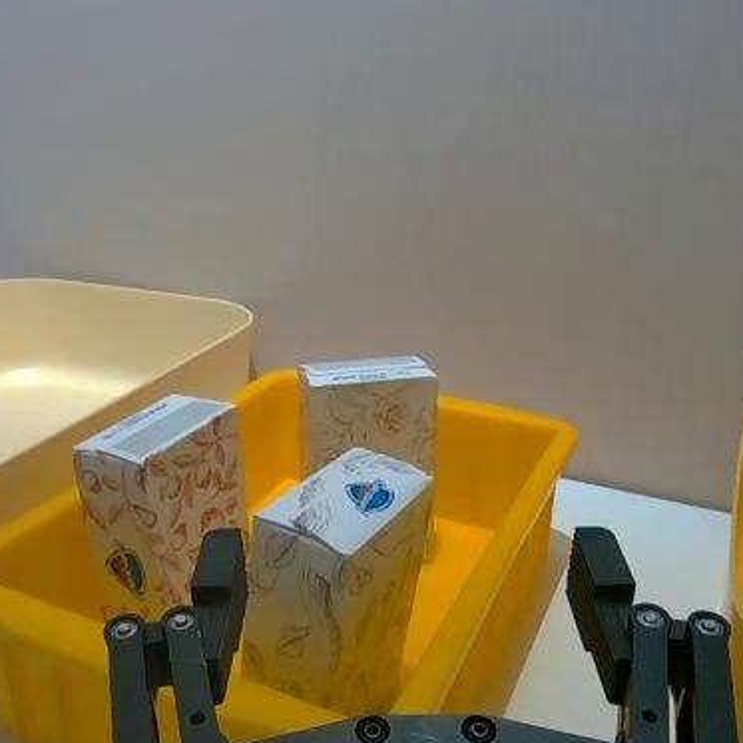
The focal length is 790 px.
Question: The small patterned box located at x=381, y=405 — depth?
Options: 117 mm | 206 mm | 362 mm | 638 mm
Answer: 362 mm

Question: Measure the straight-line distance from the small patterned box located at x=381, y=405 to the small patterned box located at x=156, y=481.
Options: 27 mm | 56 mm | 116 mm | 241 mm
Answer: 116 mm

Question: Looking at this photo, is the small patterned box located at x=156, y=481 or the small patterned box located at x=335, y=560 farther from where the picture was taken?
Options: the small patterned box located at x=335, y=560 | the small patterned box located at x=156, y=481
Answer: the small patterned box located at x=156, y=481

